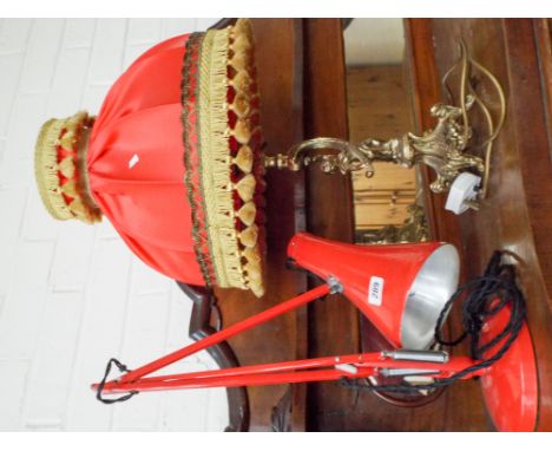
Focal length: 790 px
From the lens, the white plug is about 103 centimeters away.
The lamp base plate is at a depth of 94 centimeters.
Point <164, 154> sits 99 centimeters from the camera.
Taking depth into account, the lamp base plate located at <511, 380> and the white plug located at <462, 193> are 25 centimeters apart.
Of point <532, 111> and point <359, 321>, the shallower in depth is point <532, 111>.
